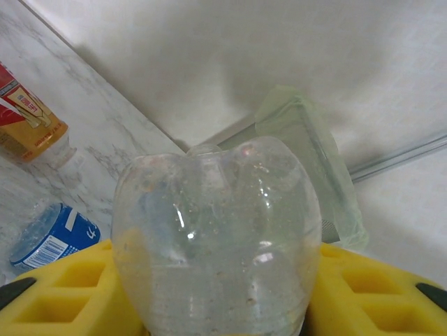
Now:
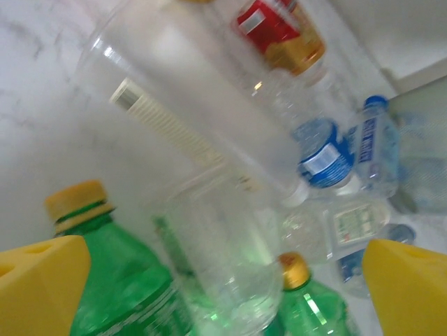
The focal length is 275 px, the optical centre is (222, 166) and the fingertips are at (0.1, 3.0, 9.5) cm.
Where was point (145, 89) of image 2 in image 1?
out of view
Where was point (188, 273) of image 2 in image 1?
out of view
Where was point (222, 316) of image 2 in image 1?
out of view
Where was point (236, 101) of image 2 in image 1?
out of view
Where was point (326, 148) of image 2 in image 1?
[47, 241]
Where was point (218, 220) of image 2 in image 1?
out of view
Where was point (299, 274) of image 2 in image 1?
out of view
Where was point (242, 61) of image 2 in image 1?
out of view
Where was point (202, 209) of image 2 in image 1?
out of view
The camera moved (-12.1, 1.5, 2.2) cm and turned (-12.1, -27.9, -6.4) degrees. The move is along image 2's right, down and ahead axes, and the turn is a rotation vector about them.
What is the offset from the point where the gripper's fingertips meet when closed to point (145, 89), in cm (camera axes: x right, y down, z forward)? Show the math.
In image 1: out of view, so can't triangulate
Estimated depth ≈ 16.4 cm
Right of the camera = (x - centre x) · depth / focal length = (145 - 222) · 16.4 / 275 = -4.6 cm
Down from the camera = (y - centre y) · depth / focal length = (89 - 166) · 16.4 / 275 = -4.6 cm
Offset = (right, down, depth) - fingertips = (-4.6, -4.6, 16.4) - (0.1, 3.0, 9.5) = (-4.7, -7.6, 6.9) cm
Between the fingers? no
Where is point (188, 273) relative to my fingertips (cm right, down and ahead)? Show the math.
In image 1: out of view, so can't triangulate
Estimated depth ≈ 17.0 cm
Right of the camera = (x - centre x) · depth / focal length = (188 - 222) · 17.0 / 275 = -2.1 cm
Down from the camera = (y - centre y) · depth / focal length = (273 - 166) · 17.0 / 275 = 6.6 cm
Offset = (right, down, depth) - fingertips = (-2.1, 6.6, 17.0) - (0.1, 3.0, 9.5) = (-2.2, 3.6, 7.5) cm
Between the fingers? no
